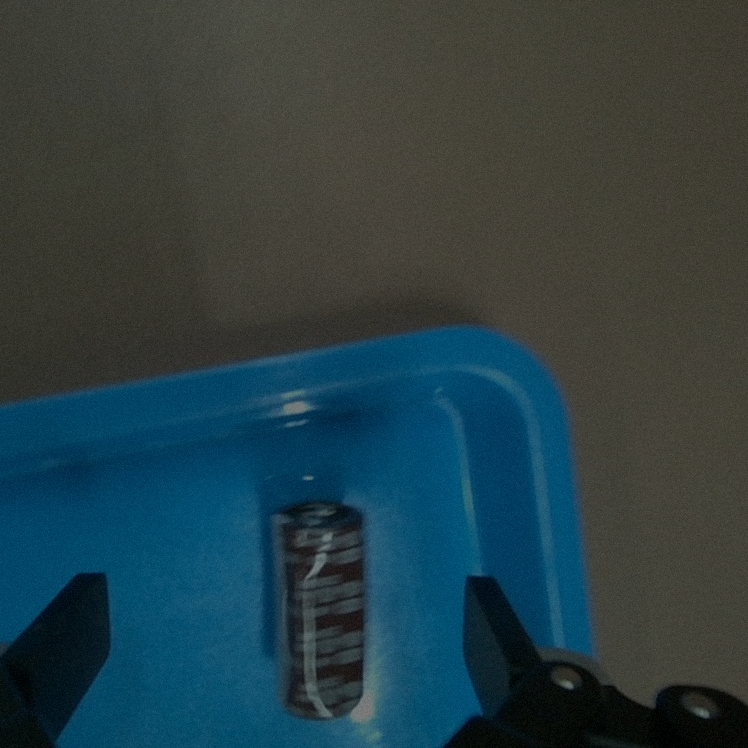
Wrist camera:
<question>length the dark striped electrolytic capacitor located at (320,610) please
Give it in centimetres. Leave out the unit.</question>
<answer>6.6</answer>
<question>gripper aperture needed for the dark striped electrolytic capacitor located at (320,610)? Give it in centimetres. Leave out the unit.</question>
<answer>2.8</answer>
